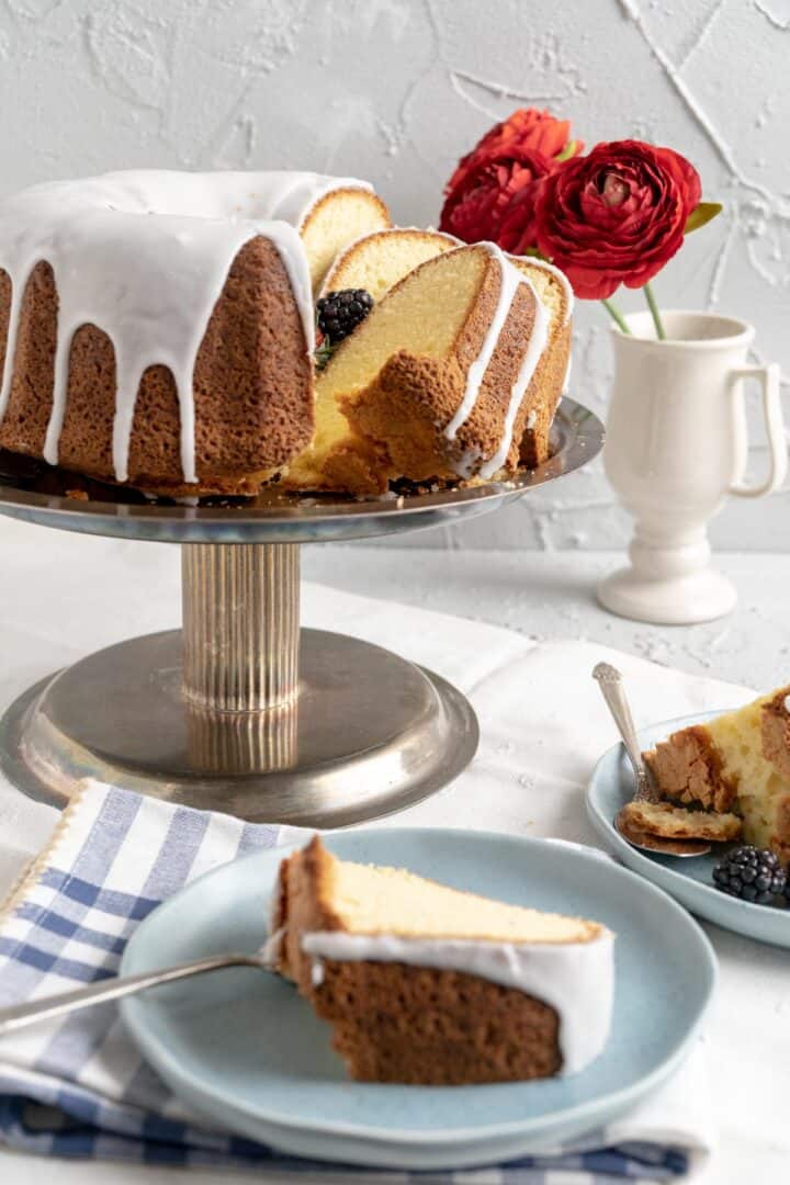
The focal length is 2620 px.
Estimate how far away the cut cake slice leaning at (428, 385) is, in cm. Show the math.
Opposite edges: (320, 371), (568, 371)
Physical size across the line of sight: about 9.5 cm
Apparent size = 568 - 320 = 248 px
Depth = focal length * physical size / apparent size = 2620 * 9.5 / 248 = 100.4 cm
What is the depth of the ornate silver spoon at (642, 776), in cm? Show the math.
Opposite edges: (593, 667), (692, 857)
Physical size across the line of sight: about 8.0 cm
Apparent size = sqrt((692 - 593)^2 + (857 - 667)^2) = 214 px
Depth = focal length * physical size / apparent size = 2620 * 8.0 / 214 = 97.9 cm
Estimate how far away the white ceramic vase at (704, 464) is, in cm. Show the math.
Opposite edges: (700, 313), (688, 625)
Physical size across the line of sight: about 15.0 cm
Apparent size = sqrt((700 - 688)^2 + (625 - 313)^2) = 312 px
Depth = focal length * physical size / apparent size = 2620 * 15.0 / 312 = 126.0 cm
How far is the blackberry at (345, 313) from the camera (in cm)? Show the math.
Opposite edges: (336, 291), (336, 345)
Physical size across the line of sight: about 2.2 cm
Apparent size = 345 - 291 = 54 px
Depth = focal length * physical size / apparent size = 2620 * 2.2 / 54 = 106.7 cm
